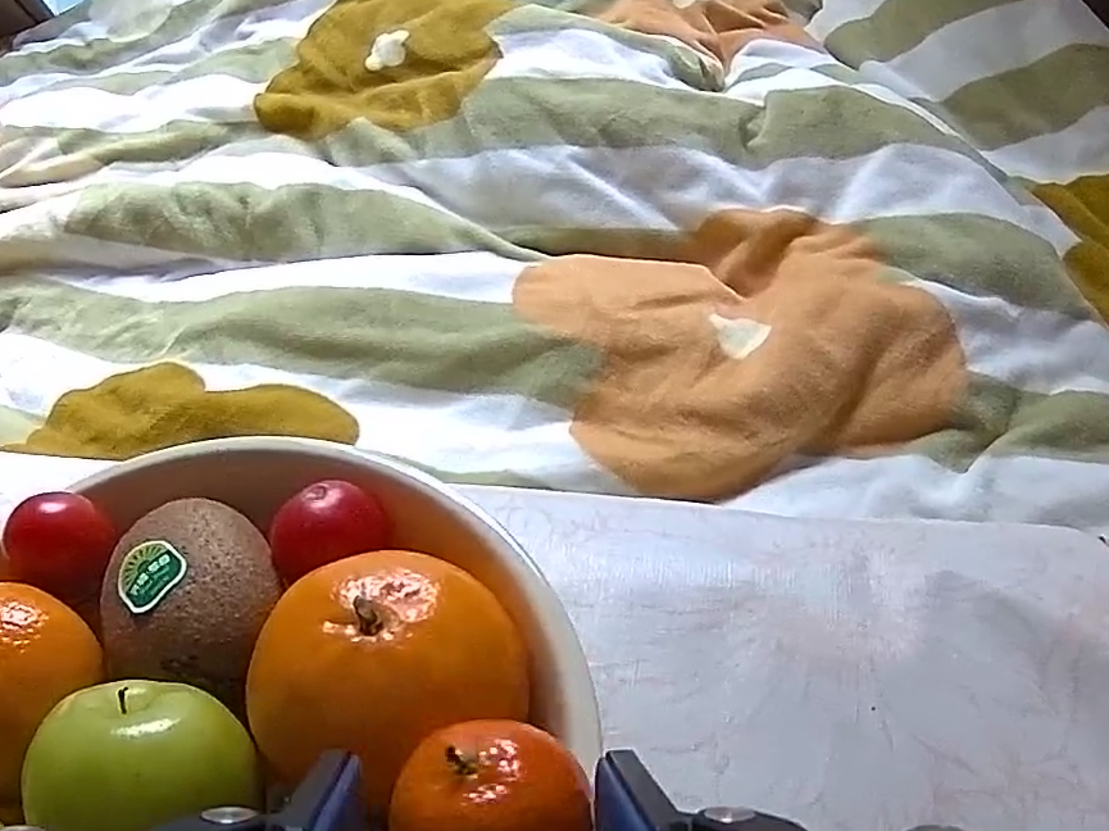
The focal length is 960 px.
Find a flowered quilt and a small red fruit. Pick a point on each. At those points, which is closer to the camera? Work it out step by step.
Flowered quilt: pixel (864, 228), depth ≈ 58.2 cm
Small red fruit: pixel (323, 525), depth ≈ 23.4 cm
Compare the depths: 23.4 < 58.2
Closer: small red fruit
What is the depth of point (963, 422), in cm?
49.8
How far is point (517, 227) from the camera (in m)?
0.664
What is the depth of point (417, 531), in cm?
24.0
